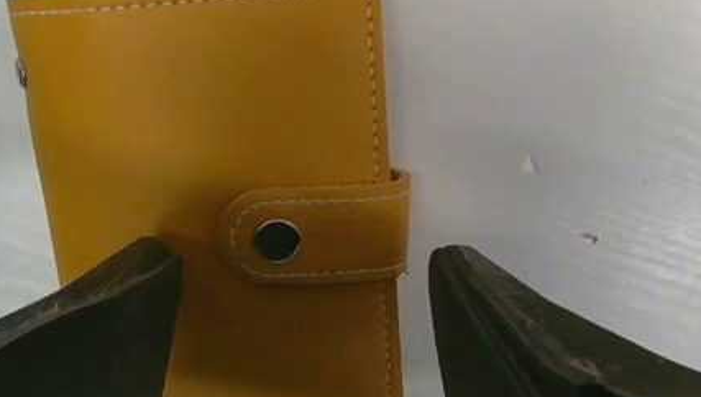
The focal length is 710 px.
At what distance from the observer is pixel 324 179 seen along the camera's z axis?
0.490ft

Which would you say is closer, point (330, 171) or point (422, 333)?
point (330, 171)

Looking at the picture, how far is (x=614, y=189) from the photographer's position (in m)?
0.169

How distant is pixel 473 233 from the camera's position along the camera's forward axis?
6.80 inches

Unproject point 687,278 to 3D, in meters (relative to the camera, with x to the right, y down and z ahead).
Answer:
(0.082, 0.019, 0.176)

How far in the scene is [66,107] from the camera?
0.144 meters

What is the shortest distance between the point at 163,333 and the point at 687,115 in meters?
0.124

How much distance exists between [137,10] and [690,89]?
0.399 ft

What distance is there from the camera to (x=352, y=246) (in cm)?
15.3

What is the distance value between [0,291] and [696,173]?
17.3 cm

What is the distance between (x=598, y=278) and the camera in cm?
17.6

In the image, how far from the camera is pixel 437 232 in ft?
0.566

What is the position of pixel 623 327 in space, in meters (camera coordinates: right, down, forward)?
(0.068, 0.032, 0.181)

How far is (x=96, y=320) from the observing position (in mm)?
99

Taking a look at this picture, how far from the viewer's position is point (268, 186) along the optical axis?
5.86 inches

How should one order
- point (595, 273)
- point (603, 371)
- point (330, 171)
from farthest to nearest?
point (595, 273) > point (330, 171) > point (603, 371)

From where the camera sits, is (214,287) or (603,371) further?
(214,287)

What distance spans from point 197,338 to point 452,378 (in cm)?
6.1

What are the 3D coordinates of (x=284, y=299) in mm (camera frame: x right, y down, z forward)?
(-15, 22, 158)

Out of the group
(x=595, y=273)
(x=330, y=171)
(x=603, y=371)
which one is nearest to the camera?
(x=603, y=371)

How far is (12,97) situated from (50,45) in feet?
0.094

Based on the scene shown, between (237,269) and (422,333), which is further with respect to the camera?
(422,333)

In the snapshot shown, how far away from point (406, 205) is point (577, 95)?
4.7cm
